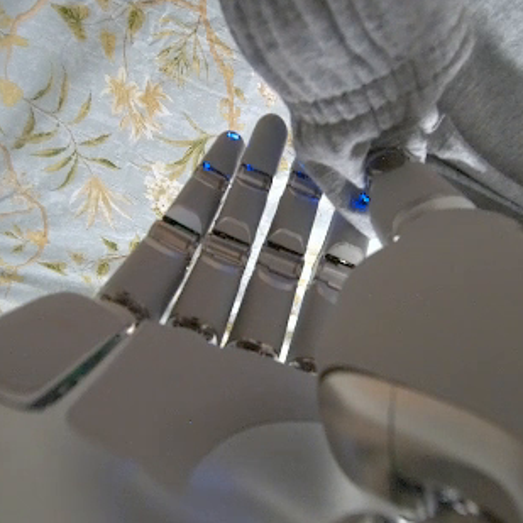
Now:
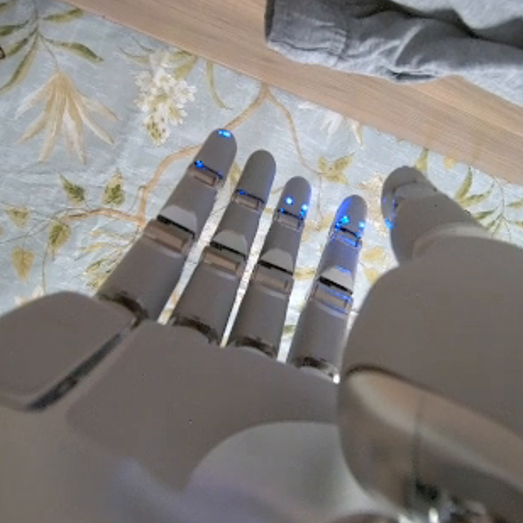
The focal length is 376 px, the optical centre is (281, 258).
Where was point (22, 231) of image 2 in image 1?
[106, 14]
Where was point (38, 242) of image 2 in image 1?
[118, 26]
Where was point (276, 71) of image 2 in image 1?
out of view
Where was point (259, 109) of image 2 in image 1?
out of view
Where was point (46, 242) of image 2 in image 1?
[125, 27]
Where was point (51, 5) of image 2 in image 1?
out of view
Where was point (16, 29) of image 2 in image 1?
out of view
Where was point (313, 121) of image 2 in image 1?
out of view
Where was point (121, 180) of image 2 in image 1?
out of view
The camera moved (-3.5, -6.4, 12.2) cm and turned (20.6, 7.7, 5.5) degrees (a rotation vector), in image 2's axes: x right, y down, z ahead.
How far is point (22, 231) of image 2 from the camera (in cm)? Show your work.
Same point in image 1: (106, 14)
Lens distortion: small, but non-square pixels can throw off triangulation
Estimated depth ≈ 47.6 cm
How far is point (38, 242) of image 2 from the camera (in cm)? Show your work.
Same point in image 1: (118, 26)
Lens distortion: small, but non-square pixels can throw off triangulation
Estimated depth ≈ 48.1 cm
